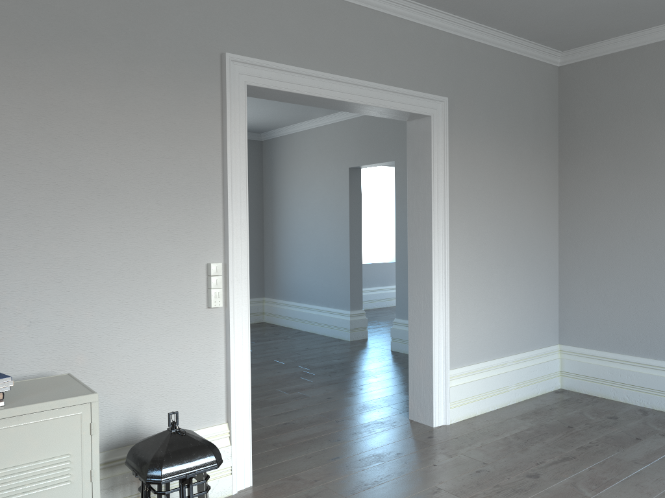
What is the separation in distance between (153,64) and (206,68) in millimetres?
263

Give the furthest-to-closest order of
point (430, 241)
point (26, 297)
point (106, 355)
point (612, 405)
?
point (612, 405), point (430, 241), point (106, 355), point (26, 297)

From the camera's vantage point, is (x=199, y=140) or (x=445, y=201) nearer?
(x=199, y=140)

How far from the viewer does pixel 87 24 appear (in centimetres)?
247

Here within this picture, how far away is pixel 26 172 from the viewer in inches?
91.8

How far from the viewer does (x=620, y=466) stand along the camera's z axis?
3173 millimetres

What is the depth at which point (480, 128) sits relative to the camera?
4.12 m

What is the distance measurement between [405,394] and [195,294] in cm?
241

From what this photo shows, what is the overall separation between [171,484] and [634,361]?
11.6 ft

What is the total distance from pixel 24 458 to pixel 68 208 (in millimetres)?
1024

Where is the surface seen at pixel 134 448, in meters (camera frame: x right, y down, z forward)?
(-0.78, 0.81, 2.28)

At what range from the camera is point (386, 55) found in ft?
11.6

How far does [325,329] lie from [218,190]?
15.1ft

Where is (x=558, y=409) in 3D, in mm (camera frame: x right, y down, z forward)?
(1646, 1196, 4188)

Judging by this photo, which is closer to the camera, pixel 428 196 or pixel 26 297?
pixel 26 297

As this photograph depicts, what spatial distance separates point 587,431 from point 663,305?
1.14m

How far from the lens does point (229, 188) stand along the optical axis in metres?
2.85

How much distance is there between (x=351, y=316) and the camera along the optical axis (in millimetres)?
6912

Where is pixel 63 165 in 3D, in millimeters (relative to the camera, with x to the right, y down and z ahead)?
(-1127, -337, 2417)

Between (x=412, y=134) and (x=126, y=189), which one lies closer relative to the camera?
(x=126, y=189)

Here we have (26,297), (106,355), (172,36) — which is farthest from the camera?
(172,36)

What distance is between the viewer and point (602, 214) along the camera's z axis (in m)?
4.47

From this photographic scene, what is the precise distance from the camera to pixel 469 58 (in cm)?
403
